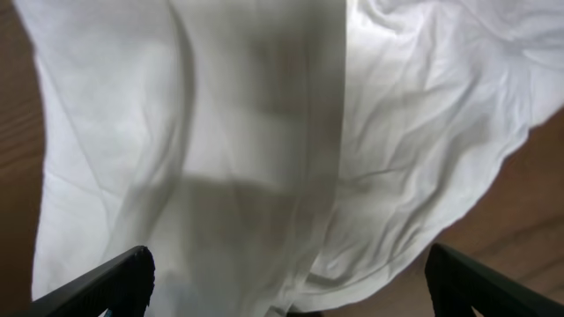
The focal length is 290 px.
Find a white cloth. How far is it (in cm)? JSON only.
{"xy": [285, 167], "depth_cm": 21.1}
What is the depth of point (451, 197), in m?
0.183
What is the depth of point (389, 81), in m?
0.214
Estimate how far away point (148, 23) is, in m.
0.282
